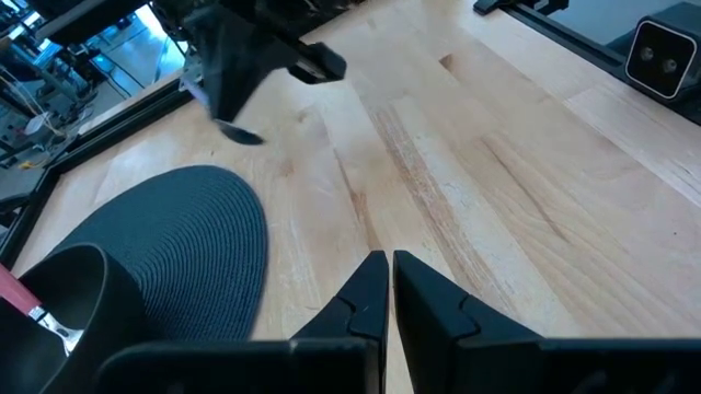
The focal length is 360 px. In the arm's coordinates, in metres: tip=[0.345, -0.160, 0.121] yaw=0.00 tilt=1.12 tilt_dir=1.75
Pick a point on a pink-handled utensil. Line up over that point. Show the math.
Pink-handled utensil: pixel (20, 291)
Going straight down, the gripper lands at: (451, 375)
Error right in the picture ≈ -0.327 m
Error up in the picture ≈ 0.081 m
Picture right, in the arm's axes = (cos(yaw), sin(yaw)) = (cos(0.00), sin(0.00)) = (1.000, 0.000)
Picture up, in the arm's axes = (-sin(yaw), cos(yaw)) = (0.000, 1.000)
Move = error right * picture right + error up * picture up = -0.327 * (1.000, 0.000) + 0.081 * (0.000, 1.000) = (-0.327, 0.081) m
Goal = tip + move = (0.345, -0.160) + (-0.327, 0.081) = (0.018, -0.079) m
Length of the move = sqrt((-0.327)^2 + 0.081^2) = 0.337 m
Lined up before moving (within 0.02 m)? 0.337 >= 0.02, so no
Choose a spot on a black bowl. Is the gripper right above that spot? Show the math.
Black bowl: pixel (83, 286)
Going straight down, the gripper lands at: (451, 375)
Error right in the picture ≈ -0.289 m
Error up in the picture ≈ 0.090 m
Picture right, in the arm's axes = (cos(yaw), sin(yaw)) = (cos(0.00), sin(0.00)) = (1.000, 0.000)
Picture up, in the arm's axes = (-sin(yaw), cos(yaw)) = (0.000, 1.000)
Move = error right * picture right + error up * picture up = -0.289 * (1.000, 0.000) + 0.090 * (0.000, 1.000) = (-0.289, 0.090) m
Goal = tip + move = (0.345, -0.160) + (-0.289, 0.090) = (0.056, -0.070) m
Length of the move = sqrt((-0.289)^2 + 0.090^2) = 0.303 m
Lined up (within 0.02 m)? 0.303 >= 0.02, so no
